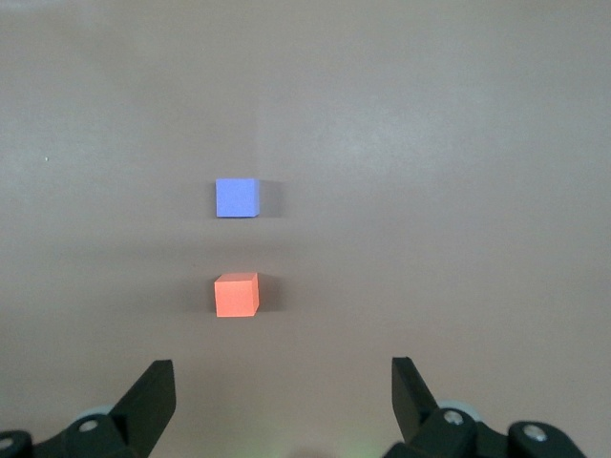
<question>How far left or right of the fingertips is the purple block located at column 236, row 197 in centimeters?</question>
<answer>left by 9.8 centimeters</answer>
<question>Tell me how much farther the gripper must advance to line up with the purple block located at column 236, row 197. (Unit: centimeters)</question>
<answer>43.1 centimeters</answer>
